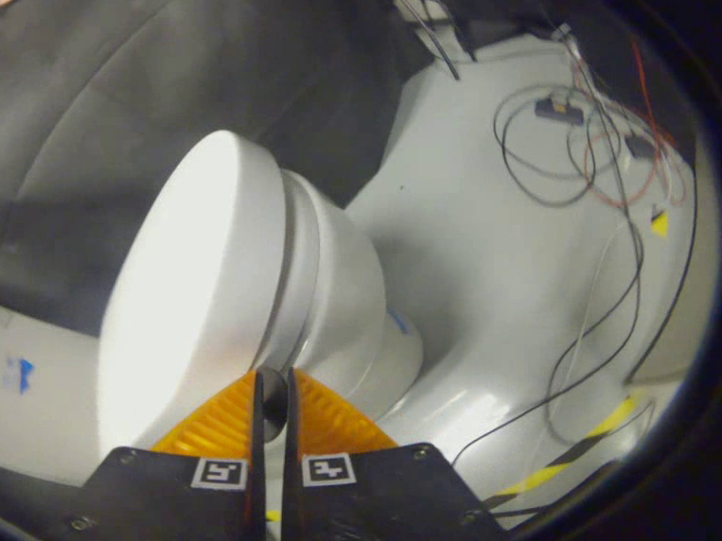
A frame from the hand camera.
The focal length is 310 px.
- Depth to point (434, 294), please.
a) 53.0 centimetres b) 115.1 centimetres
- a
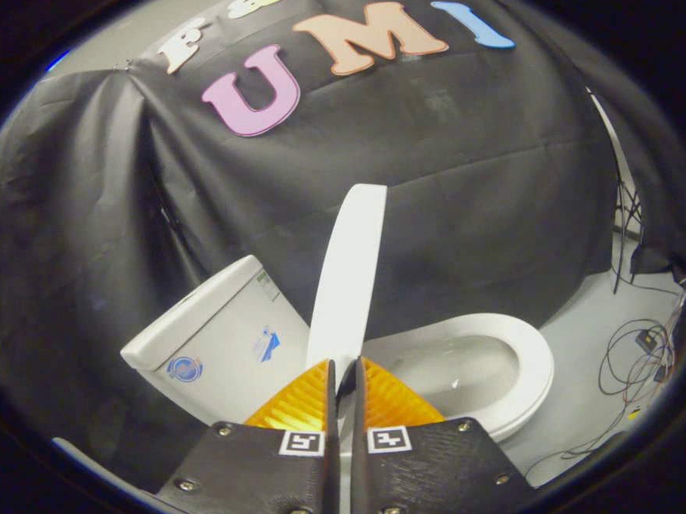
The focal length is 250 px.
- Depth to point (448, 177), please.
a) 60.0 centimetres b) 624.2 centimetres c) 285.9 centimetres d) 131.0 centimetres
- a
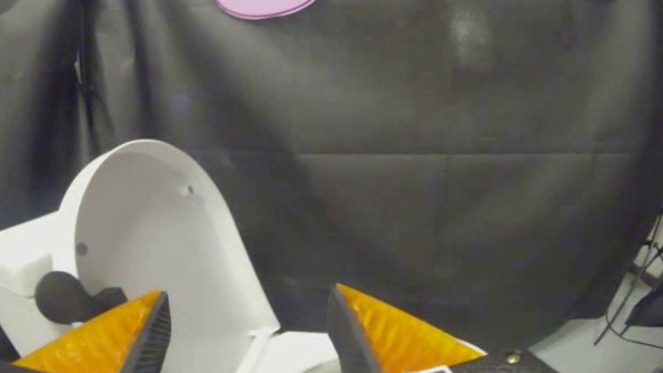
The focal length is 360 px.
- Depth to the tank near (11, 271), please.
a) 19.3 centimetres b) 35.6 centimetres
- a
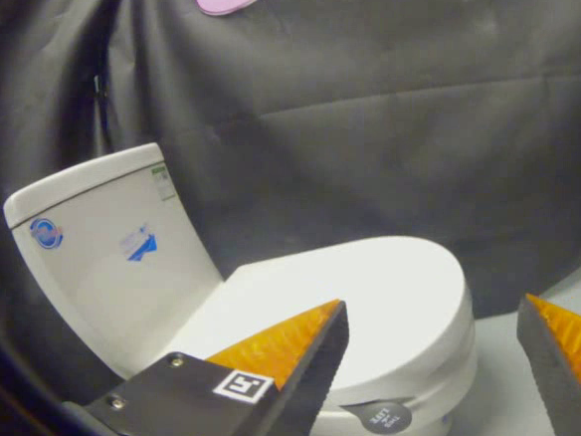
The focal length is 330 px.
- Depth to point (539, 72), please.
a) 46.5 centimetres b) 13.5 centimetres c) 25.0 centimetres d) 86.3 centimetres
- a
